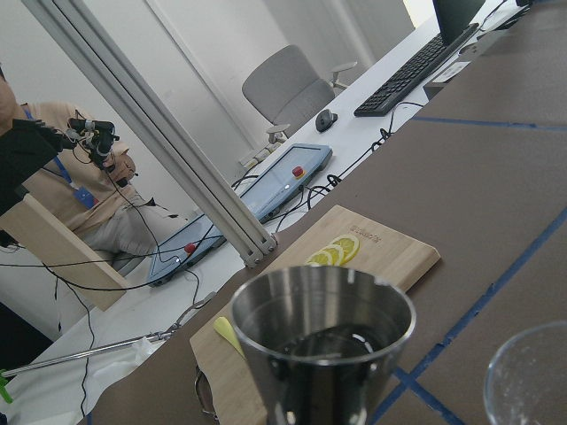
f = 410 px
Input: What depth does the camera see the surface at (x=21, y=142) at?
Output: 1.085 m.
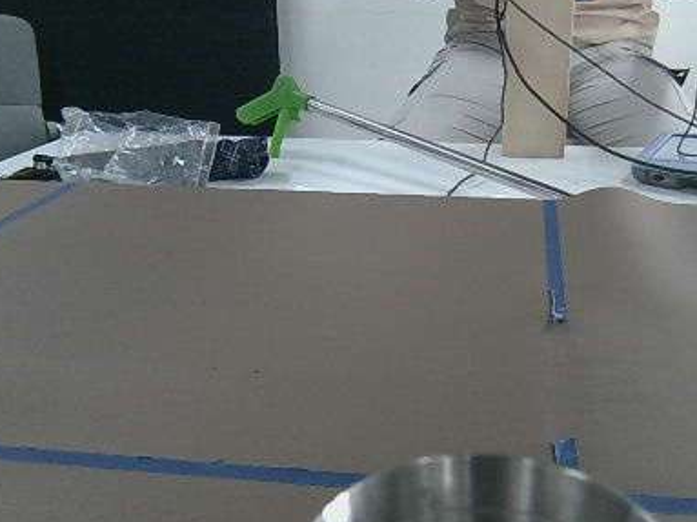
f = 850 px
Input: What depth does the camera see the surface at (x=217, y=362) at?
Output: 0.418 m.
